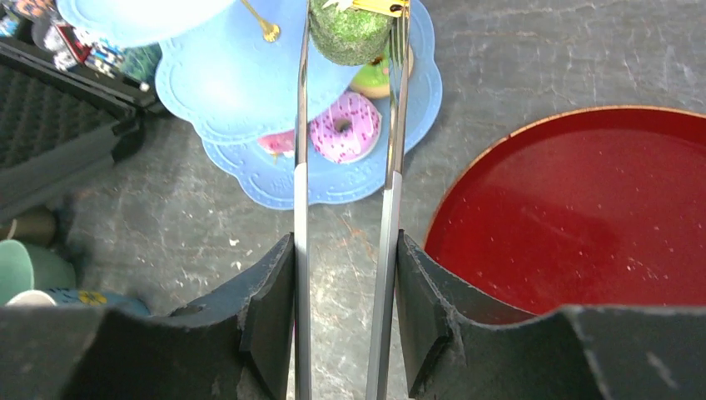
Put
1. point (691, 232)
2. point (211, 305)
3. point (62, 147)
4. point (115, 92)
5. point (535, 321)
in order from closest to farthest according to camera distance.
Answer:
point (535, 321) < point (211, 305) < point (691, 232) < point (62, 147) < point (115, 92)

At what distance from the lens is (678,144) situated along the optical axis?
28.5 cm

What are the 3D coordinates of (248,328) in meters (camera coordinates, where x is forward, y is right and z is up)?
(0.076, -0.022, -0.027)

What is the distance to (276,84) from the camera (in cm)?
27.6

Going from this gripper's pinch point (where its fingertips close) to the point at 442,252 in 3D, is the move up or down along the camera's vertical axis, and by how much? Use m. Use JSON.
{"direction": "down", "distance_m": 0.029}

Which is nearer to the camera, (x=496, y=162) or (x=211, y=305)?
(x=211, y=305)

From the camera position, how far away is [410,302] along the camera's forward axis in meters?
0.114

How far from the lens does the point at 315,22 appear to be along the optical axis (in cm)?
18.0

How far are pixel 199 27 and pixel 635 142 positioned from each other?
14.70 inches

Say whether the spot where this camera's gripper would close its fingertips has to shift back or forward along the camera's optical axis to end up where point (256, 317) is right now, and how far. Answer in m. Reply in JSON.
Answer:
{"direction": "back", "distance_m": 0.068}

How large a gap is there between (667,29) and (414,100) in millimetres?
221

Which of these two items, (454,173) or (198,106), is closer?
(198,106)

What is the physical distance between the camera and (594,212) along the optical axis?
0.292m

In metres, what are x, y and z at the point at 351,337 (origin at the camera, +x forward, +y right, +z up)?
(0.329, 0.000, -0.124)

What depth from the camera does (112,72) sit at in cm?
40.3

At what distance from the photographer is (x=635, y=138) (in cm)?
29.4

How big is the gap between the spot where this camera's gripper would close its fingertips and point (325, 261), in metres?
0.206

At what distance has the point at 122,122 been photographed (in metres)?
0.363

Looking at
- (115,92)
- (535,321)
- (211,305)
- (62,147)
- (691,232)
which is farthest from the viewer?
(115,92)

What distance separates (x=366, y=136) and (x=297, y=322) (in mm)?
223

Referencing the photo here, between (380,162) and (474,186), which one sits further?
(380,162)

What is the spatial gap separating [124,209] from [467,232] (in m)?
0.392

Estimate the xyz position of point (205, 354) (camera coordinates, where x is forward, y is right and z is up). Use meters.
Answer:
(0.054, -0.022, -0.023)

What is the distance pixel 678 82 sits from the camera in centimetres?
29.8

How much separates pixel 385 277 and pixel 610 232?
0.804 ft

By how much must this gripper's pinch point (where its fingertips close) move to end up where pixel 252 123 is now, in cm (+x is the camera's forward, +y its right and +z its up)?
(11.8, -7.2, 7.4)

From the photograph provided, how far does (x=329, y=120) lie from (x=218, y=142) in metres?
0.111
